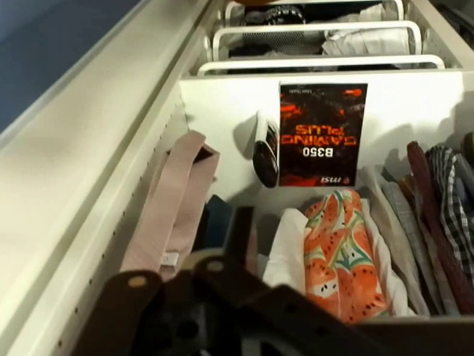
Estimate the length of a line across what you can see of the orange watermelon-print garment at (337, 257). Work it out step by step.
Physical size ≈ 10.1 cm
Opposite edges: (305, 266), (372, 249)
Size in the image = √((372 − 305)² + (266 − 249)²) = 69 px
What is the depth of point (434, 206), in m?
0.571
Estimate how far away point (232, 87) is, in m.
0.710
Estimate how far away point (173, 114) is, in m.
0.671
